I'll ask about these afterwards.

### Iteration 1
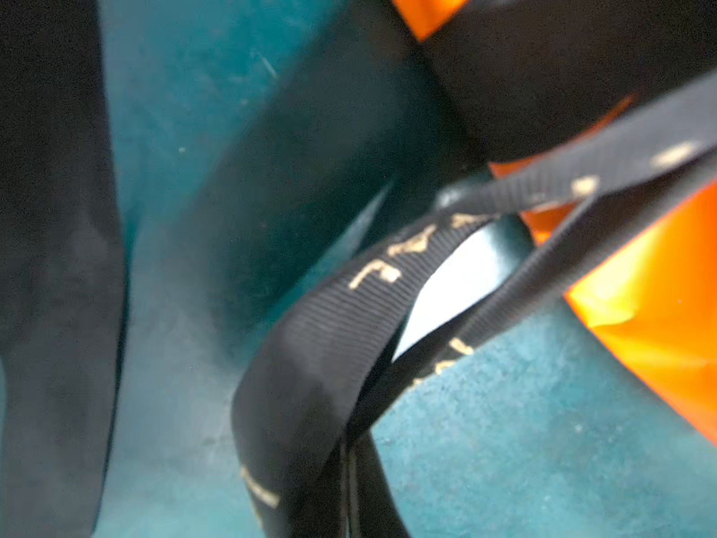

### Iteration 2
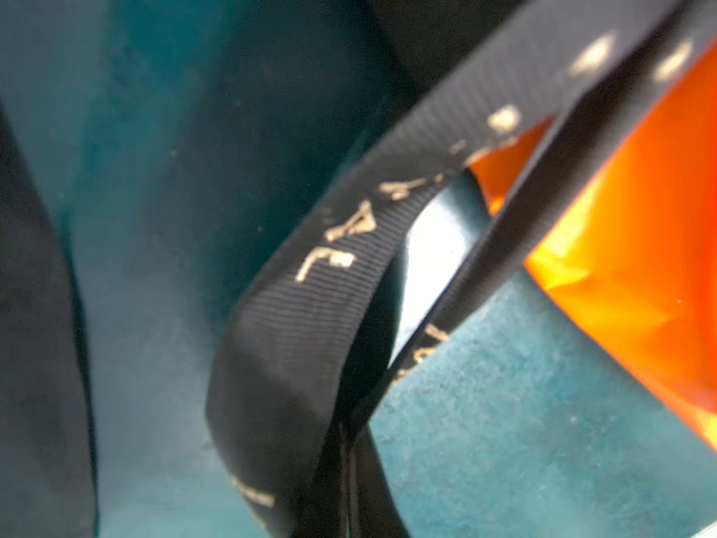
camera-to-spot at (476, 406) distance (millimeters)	110
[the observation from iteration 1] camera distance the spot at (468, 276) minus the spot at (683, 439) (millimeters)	-49
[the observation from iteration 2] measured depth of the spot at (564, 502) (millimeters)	151
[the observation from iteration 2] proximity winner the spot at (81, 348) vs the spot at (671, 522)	spot at (81, 348)
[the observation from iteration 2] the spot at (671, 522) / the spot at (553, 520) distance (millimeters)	92
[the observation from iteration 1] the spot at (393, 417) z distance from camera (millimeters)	102
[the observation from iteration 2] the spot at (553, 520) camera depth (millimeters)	155
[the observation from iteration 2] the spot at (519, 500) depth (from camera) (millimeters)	141
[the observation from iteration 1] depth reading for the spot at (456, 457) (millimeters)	114
